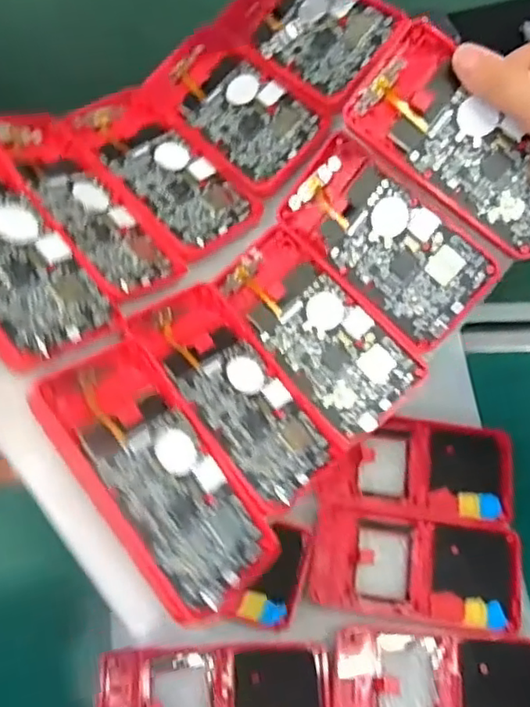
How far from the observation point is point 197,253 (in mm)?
358

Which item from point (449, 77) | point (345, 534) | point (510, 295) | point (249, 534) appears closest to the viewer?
point (249, 534)

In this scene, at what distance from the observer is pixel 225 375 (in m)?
0.320

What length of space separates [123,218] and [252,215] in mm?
75

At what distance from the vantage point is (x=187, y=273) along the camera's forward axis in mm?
352

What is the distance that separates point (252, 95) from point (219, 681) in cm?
34.4

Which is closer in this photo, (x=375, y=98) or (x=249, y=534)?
(x=249, y=534)

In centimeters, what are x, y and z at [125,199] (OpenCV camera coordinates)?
(-8.0, -8.7, 36.5)

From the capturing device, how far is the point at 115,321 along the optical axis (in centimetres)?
30.2

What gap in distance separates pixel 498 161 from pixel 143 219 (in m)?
0.193

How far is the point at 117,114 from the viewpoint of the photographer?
1.312ft

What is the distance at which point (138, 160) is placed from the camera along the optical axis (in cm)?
38.4

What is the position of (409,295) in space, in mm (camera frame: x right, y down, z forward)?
(78, -31, 335)

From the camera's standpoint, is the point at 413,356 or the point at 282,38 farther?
the point at 282,38

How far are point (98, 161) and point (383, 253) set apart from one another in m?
0.175

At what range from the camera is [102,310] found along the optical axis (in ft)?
0.986

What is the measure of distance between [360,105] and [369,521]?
0.769ft

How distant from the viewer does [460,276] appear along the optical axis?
1.056 ft

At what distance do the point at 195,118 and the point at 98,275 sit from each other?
144mm

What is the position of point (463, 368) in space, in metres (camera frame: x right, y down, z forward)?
(0.138, 0.011, 0.428)

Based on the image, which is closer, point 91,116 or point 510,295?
point 91,116

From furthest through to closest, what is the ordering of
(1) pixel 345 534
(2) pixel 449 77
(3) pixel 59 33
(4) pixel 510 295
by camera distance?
(3) pixel 59 33 → (4) pixel 510 295 → (1) pixel 345 534 → (2) pixel 449 77

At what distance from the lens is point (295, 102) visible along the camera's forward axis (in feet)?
1.250
